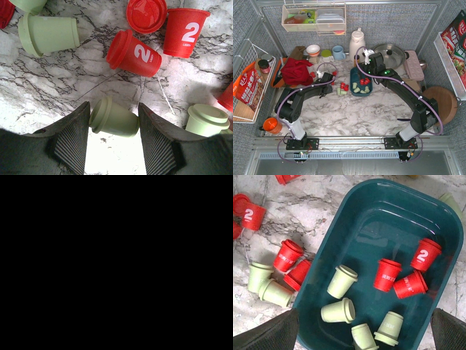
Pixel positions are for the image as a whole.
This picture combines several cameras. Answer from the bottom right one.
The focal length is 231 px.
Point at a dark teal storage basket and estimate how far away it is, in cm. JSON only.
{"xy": [437, 222], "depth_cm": 32.9}
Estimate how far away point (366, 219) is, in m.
0.36
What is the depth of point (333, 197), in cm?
37.0
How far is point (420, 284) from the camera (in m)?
0.32
